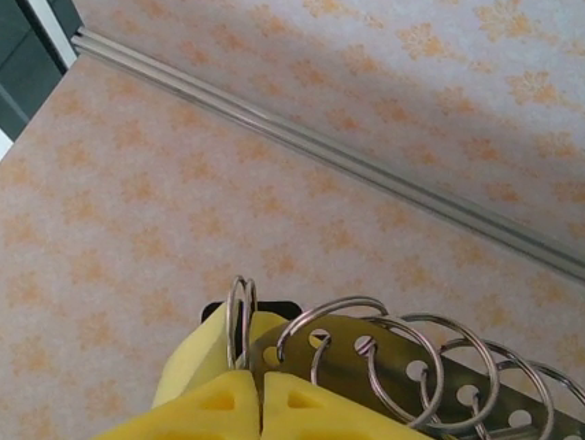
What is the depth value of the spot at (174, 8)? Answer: It's 716 millimetres away.
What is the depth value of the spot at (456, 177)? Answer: It's 773 millimetres away.
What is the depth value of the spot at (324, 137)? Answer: It's 832 millimetres away.
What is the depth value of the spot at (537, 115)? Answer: It's 588 millimetres away.
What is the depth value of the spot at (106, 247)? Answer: It's 789 millimetres away.
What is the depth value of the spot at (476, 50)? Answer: It's 545 millimetres away.
